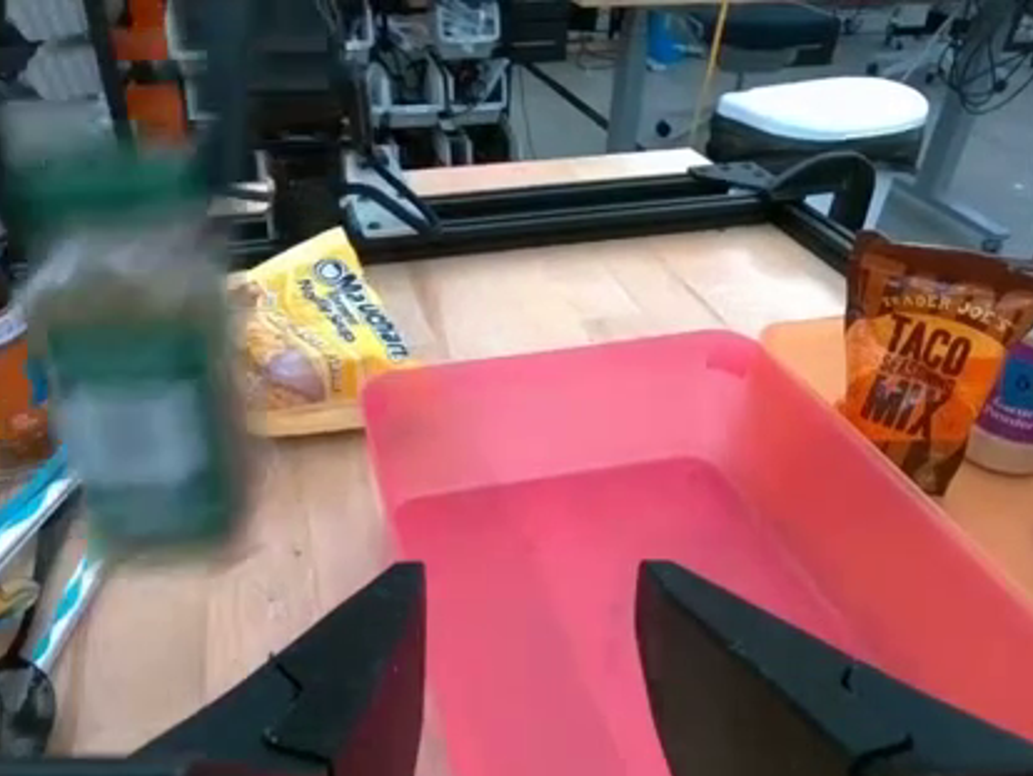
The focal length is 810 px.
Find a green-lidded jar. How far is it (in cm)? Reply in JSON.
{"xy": [111, 210], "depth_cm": 17.3}
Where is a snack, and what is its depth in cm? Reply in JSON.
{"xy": [315, 333], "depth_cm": 41.5}
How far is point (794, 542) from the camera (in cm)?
35.4
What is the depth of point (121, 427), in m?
0.193
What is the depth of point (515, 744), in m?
0.286
